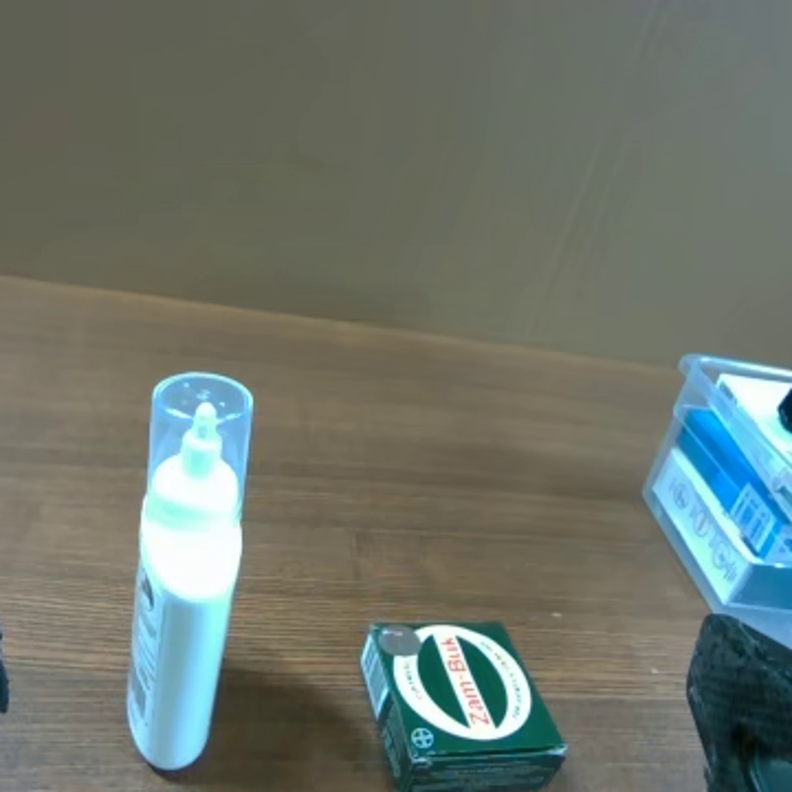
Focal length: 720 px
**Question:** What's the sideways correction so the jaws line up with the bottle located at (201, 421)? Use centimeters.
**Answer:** Left: 4.1cm

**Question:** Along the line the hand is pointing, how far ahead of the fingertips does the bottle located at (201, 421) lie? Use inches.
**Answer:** 4.0in

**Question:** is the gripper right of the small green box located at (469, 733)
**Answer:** No

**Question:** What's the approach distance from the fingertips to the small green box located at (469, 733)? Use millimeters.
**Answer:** 110mm

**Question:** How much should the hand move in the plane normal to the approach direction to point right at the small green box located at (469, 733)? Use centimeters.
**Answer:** Right: 4.4cm and down: 15.4cm

